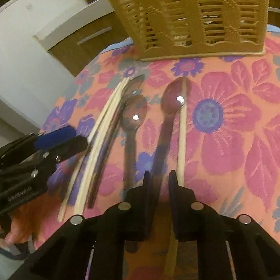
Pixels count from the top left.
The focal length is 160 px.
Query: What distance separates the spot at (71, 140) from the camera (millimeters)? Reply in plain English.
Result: In this image, the depth of the spot at (71, 140) is roughly 148 millimeters.
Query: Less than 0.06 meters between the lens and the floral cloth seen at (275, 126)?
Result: no
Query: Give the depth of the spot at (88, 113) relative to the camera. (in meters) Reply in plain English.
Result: The camera is separated from the spot at (88, 113) by 0.213 meters.
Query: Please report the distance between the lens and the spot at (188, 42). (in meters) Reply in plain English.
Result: From where the picture was taken, the spot at (188, 42) is about 0.161 meters away.
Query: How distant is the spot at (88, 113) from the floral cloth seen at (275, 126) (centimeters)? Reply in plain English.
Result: Going straight from the floral cloth seen at (275, 126) to the spot at (88, 113) covers 22.7 centimeters.
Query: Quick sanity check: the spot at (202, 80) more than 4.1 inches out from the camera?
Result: yes
